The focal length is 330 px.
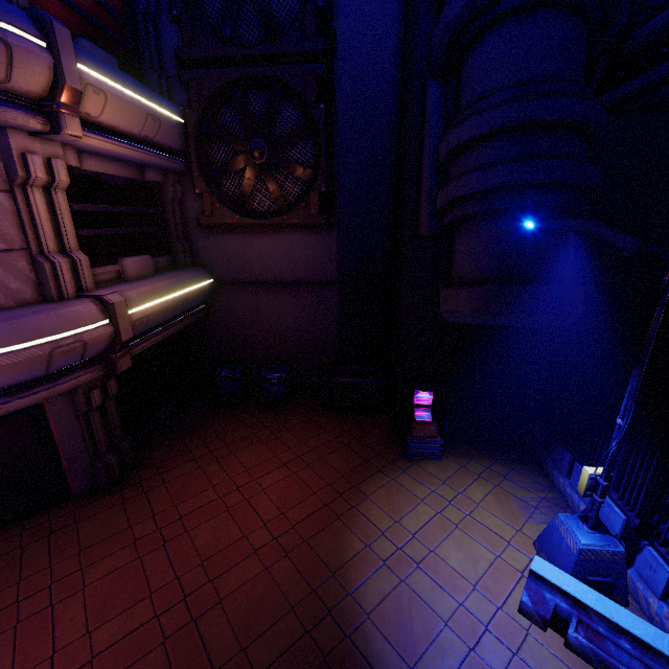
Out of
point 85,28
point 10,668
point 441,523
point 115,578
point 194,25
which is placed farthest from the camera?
point 194,25

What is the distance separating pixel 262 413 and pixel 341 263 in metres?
5.71

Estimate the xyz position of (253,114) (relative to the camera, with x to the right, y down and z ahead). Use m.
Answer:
(-2.33, -6.33, 9.62)

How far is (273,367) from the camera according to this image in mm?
11961

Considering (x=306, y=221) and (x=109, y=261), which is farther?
(x=306, y=221)

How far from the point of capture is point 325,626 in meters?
5.34

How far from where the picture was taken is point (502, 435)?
9.65 m

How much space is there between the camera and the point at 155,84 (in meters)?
9.54

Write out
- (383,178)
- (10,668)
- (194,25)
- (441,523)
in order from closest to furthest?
(10,668) → (441,523) → (194,25) → (383,178)

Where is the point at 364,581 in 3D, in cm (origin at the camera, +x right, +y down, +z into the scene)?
(53, 443, 600)

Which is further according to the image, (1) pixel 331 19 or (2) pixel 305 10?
(1) pixel 331 19

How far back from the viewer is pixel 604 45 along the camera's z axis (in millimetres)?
6551

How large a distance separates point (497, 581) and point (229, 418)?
27.1ft

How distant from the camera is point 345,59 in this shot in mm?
9617

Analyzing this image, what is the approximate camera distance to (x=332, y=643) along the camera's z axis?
202 inches

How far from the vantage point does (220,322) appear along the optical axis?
12.3 meters

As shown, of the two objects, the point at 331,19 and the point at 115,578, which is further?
the point at 331,19

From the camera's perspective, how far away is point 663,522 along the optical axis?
650 centimetres

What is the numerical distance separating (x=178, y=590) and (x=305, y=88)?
38.1 feet

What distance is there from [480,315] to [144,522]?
8.15 meters

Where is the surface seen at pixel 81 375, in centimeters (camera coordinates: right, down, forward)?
(-516, 84, 681)

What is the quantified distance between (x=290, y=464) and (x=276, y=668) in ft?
14.1

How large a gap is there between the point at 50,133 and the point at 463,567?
35.7ft
